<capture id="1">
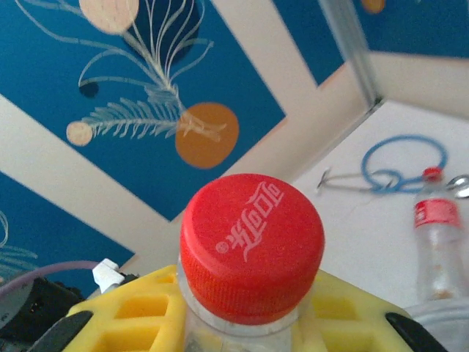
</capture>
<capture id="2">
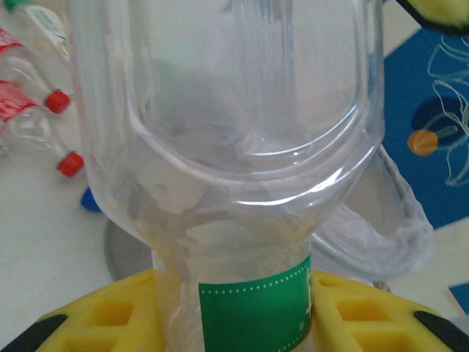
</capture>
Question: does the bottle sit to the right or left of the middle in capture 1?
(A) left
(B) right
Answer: (B) right

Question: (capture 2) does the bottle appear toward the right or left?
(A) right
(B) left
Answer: (B) left

